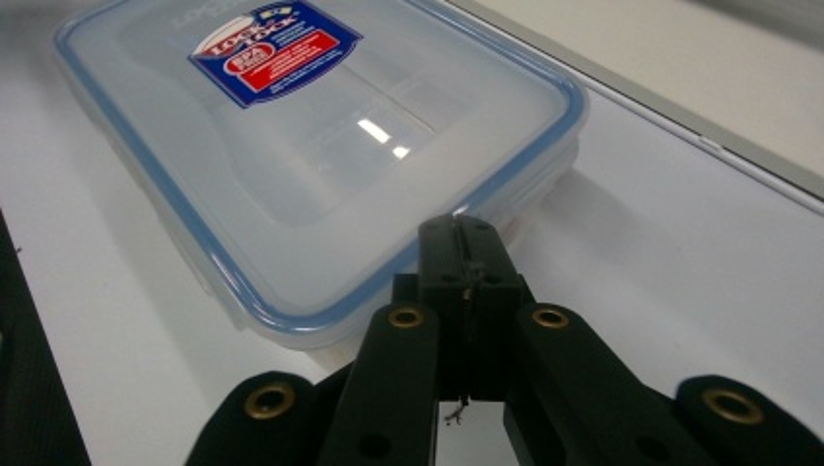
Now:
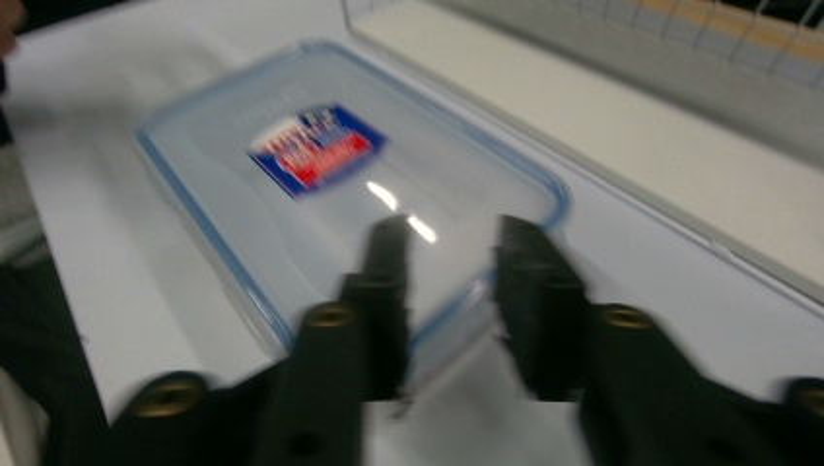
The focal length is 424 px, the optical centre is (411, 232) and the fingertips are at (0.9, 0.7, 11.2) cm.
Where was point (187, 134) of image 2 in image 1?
[115, 39]
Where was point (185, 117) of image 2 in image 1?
[114, 19]
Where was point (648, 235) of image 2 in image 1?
[637, 136]
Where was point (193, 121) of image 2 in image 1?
[123, 23]
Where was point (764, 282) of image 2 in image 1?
[758, 179]
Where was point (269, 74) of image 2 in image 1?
out of view
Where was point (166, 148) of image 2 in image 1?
[89, 55]
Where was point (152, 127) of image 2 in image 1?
[73, 31]
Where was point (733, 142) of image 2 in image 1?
[735, 32]
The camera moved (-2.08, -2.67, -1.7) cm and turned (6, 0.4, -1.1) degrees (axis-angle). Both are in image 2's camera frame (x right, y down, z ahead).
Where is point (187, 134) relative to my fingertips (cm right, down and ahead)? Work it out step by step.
Match in image 1: (115, 39)
Lens distortion: small
Without the rotation = (115, 39) rotated by (-6, -0.4, 1.1) degrees = (126, 84)
Shift in x = 126 − 187 = -61 px
Pixels from centre = 126 − 411 = -285 px
Depth = (focal length × move right − pixels from centre × move ahead) / shift = (424 × (-2.08) − (-285) × (-1.7)) / (-61) = (-881.92 − 484.5) / (-61) = -1366.42 / (-61) = 22.4 cm
Right of the camera = (x − centre x) × depth / focal length = (187 − 411) × 22.4 / 424 = -11.8 cm
Down from the camera = (y − centre y) × depth / focal length = (134 − 232) × 22.4 / 424 = -5.2 cm
Offset = (right, down, depth) − fingertips = (-11.8, -5.2, 22.4) − (0.9, 0.7, 11.2) = (-12.7, -5.9, 11.2) cm
Between the fingers? no
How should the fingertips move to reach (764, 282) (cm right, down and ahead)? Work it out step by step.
Match in image 1: (758, 179)
Lens distortion: small
Without the rotation = (758, 179) rotated by (-6, -0.4, 1.1) degrees = (751, 230)
Shift in y = 230 − 282 = -52 px
Pixels from centre = 230 − 232 = -2 px
Depth = (focal length × move down − pixels from centre × move ahead) / shift = (424 × (-2.67) − (-2) × (-1.7)) / (-52) = (-1132.08 − 3.4) / (-52) = -1135.48 / (-52) = 21.8 cm
Right of the camera ≈ 18.4 cm
Down from the camera ≈ 2.6 cm
Offset = (right, down, depth) − fingertips = (18.4, 2.6, 21.8) − (0.9, 0.7, 11.2) = (17.5, 1.9, 10.6) cm
Between the fingers? no
